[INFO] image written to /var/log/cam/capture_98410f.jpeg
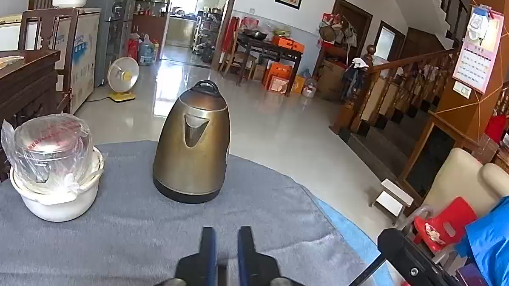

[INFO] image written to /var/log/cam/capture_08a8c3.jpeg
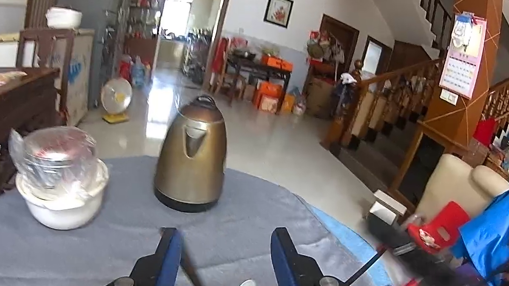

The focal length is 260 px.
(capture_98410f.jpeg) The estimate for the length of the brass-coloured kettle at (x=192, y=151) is twenty-four centimetres.
